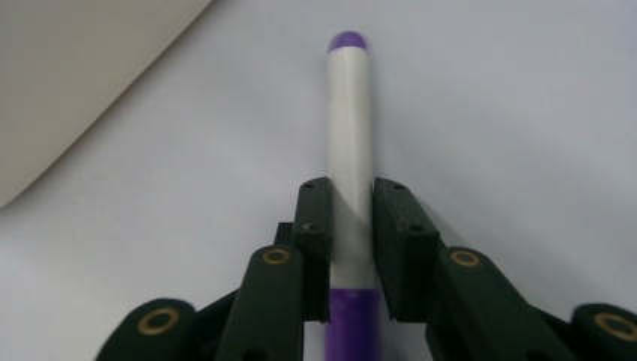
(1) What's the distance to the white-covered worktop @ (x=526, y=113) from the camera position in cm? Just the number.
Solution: 11.8
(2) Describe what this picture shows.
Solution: A black gripper holds a white and purple marker-like object over a plain white surface, with a pale object in the top left corner.
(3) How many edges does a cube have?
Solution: A cube has 12 edges.
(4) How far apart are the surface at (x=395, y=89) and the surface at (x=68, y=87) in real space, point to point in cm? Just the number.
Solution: 11.2
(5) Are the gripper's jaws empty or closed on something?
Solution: closed on something
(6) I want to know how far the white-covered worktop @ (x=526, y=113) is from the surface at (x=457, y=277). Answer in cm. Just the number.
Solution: 8.6
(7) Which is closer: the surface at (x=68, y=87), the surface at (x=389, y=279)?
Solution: surface at (x=389, y=279)
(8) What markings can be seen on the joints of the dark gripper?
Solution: gold-coloured rings
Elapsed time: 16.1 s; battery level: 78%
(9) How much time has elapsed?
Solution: 16.1 s
